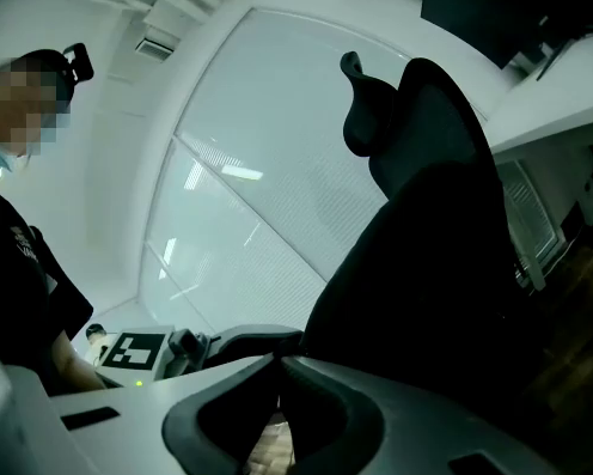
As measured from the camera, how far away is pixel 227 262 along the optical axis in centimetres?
125.9

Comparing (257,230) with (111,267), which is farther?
(111,267)

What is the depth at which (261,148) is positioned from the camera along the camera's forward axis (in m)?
1.033

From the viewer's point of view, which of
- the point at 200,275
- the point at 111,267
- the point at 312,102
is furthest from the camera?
the point at 111,267

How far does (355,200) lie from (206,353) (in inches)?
35.37

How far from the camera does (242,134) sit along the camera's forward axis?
3.487 feet

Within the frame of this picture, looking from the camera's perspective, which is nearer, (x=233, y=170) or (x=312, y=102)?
(x=312, y=102)

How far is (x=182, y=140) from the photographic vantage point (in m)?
1.257

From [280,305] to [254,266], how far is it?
0.322 m

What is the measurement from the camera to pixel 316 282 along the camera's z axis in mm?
1034

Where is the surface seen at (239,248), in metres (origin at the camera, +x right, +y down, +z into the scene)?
(-0.388, 0.069, 1.198)

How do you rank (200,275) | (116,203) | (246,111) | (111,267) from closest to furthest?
(246,111) < (200,275) < (116,203) < (111,267)

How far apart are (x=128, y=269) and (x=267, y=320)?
238.5cm

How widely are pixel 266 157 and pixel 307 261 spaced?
25.89 inches

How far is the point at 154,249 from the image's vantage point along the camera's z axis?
5.389 feet

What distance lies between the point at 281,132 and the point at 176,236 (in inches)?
49.47

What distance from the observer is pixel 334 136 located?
885 millimetres

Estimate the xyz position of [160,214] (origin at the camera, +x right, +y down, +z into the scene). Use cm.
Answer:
(-131.1, -26.2, 149.6)

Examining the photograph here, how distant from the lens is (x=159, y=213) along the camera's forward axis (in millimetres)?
1504

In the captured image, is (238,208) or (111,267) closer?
(238,208)

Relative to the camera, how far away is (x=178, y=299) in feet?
5.308

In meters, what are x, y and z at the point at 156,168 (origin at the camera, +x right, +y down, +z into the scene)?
(-1.322, -0.718, 1.421)

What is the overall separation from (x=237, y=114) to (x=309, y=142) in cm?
54.6
